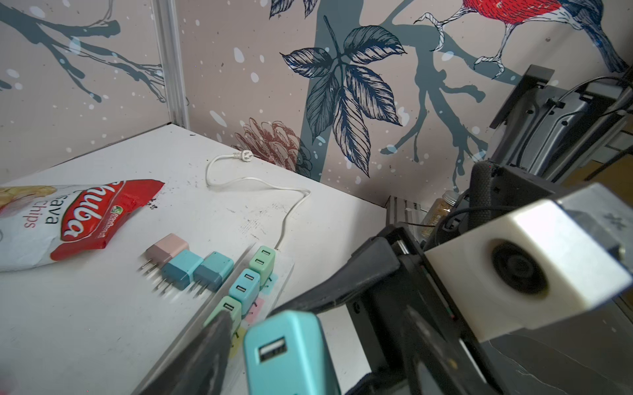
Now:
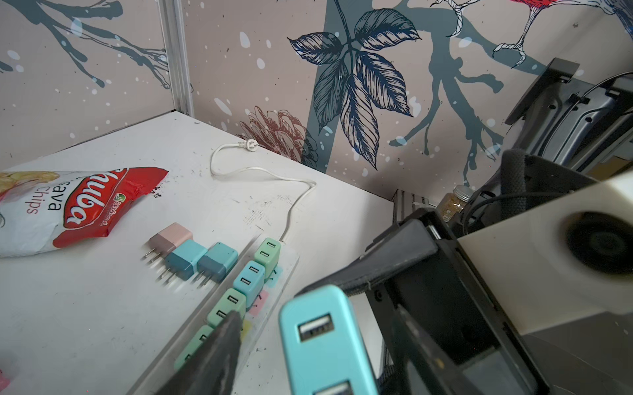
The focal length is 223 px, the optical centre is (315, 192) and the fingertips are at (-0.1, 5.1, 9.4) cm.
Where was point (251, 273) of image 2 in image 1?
[246, 281]
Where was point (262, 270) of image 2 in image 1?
[257, 277]
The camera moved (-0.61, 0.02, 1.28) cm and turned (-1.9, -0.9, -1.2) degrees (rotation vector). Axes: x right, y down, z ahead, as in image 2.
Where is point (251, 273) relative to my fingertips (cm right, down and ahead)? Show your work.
Same point in image 1: (246, 281)
Lens distortion: small
Corrected for the turn = (246, 281) rotated by (1.9, 0.9, 1.2) degrees = (249, 271)
Shift in x = 249 - 251 = -2 px, too small to triangulate
Depth ~ 28.2 cm
Right of the camera ~ -8.1 cm
Down from the camera ~ 9.6 cm
From the fingertips = (right, down, depth) - fingertips = (-8.1, 9.6, 28.2) - (-0.1, 5.1, 9.4) = (-8.0, 4.5, 18.8) cm
Between the fingers? no
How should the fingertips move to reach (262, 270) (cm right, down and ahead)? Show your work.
Same point in image 1: (257, 277)
Lens distortion: small
Corrected for the turn = (257, 277) rotated by (1.9, 0.9, 1.2) degrees = (260, 267)
Shift in y = 267 - 270 = -3 px, too small to triangulate
Depth ~ 29.0 cm
Right of the camera ~ -6.8 cm
Down from the camera ~ 9.5 cm
From the fingertips = (right, down, depth) - fingertips = (-6.8, 9.5, 29.0) - (-0.1, 5.1, 9.4) = (-6.7, 4.4, 19.6) cm
Between the fingers? no
